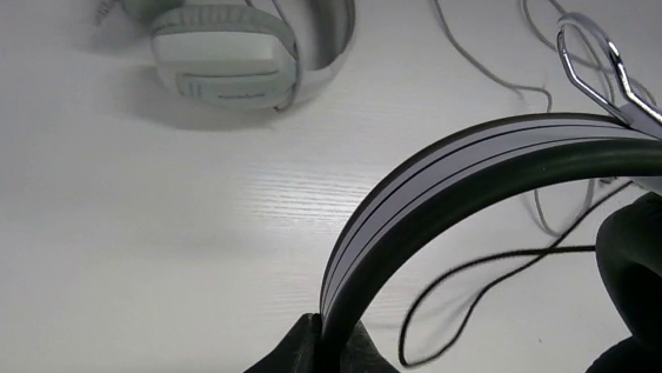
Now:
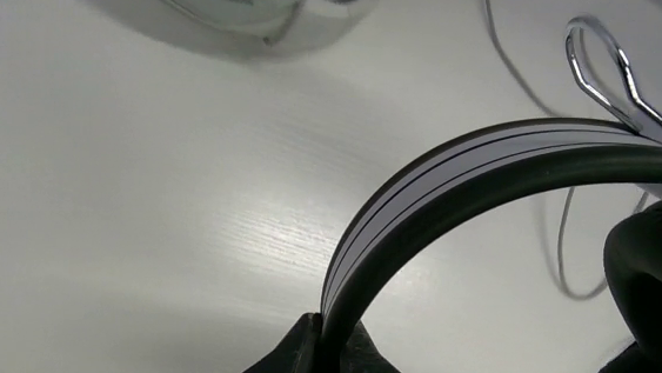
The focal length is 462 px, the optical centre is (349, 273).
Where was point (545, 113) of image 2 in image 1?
[505, 87]
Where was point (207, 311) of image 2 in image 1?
[284, 316]
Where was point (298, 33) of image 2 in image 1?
[298, 98]
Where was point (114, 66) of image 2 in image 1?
[175, 160]
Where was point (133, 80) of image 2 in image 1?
[190, 166]
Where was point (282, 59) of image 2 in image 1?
[289, 114]
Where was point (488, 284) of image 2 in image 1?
[484, 242]
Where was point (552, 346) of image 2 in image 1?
[544, 277]
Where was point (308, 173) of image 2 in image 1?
[329, 197]
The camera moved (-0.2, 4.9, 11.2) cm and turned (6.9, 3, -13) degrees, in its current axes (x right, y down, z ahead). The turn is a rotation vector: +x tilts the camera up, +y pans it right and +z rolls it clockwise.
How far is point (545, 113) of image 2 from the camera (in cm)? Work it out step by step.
Same point in image 1: (505, 87)
Lens distortion: small
With the camera's turn undone = (505, 87) rotated by (-6.9, -3, 13) degrees = (503, 186)
Shift in y = 186 - 113 = 73 px
Pixels from centre = 186 - 273 = -87 px
Depth = (focal length * move down - pixels from centre * move ahead) / shift = (462 * 4.9 - (-87) * 11.2) / 73 = (2263.8 - (-974.4)) / 73 = 3238.2 / 73 = 44.4 cm
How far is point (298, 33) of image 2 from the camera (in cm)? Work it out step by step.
Same point in image 1: (298, 98)
Lens distortion: small
With the camera's turn undone = (298, 98) rotated by (-6.9, -3, 13) degrees = (309, 149)
Shift in y = 149 - 33 = 116 px
Pixels from centre = 149 - 273 = -124 px
Depth = (focal length * move down - pixels from centre * move ahead) / shift = (462 * 4.9 - (-124) * 11.2) / 116 = (2263.8 - (-1388.8)) / 116 = 3652.6 / 116 = 31.5 cm
